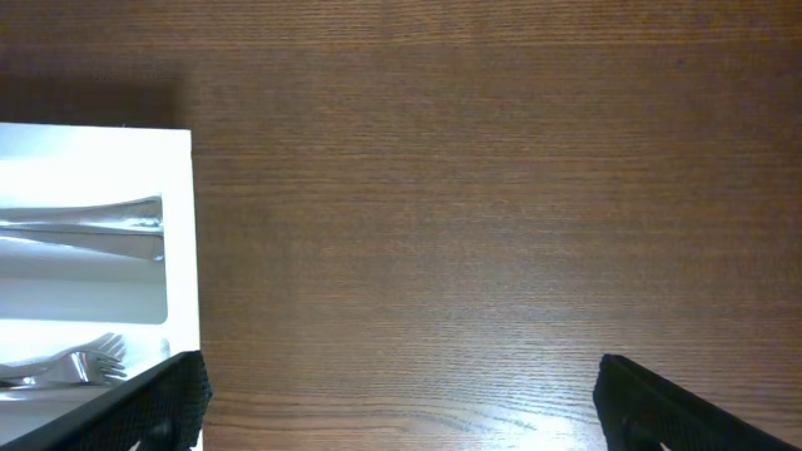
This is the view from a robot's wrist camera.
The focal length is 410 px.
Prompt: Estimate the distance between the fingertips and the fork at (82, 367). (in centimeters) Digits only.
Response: 30

